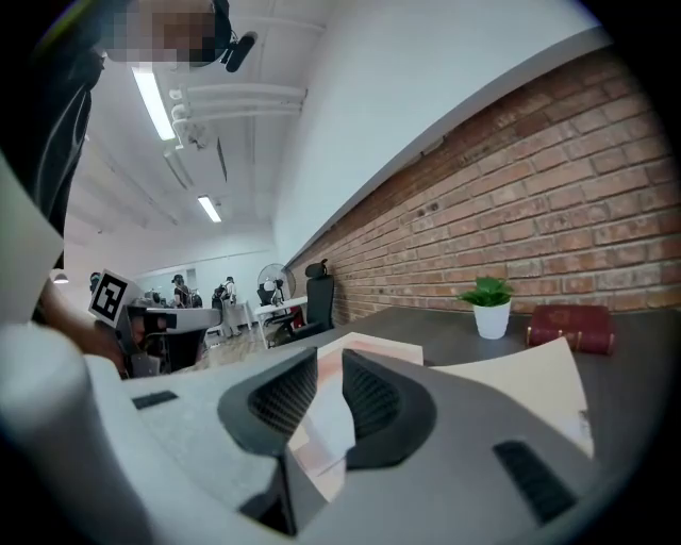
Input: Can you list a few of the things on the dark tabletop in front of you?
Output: Potted plant, dark red book-like object, papers or folders
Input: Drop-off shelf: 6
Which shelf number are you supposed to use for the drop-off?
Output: The drop-off should go on shelf 6.
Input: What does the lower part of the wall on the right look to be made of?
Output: It looks to be made of reddish-brown bricks.
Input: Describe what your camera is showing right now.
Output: A wide-angle view past a gripper's black jaws shows a dark table with several items on it beside a wall, with a person close by on the left and a workspace with more people in the background.
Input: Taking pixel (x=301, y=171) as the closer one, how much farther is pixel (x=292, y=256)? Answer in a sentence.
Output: The difference in camera distance, pixel (x=292, y=256) minus pixel (x=301, y=171), is 112.1 centimeters.
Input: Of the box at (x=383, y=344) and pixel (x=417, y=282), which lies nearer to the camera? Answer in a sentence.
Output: The nearer to the camera, of the box at (x=383, y=344) and pixel (x=417, y=282), is the box at (x=383, y=344).
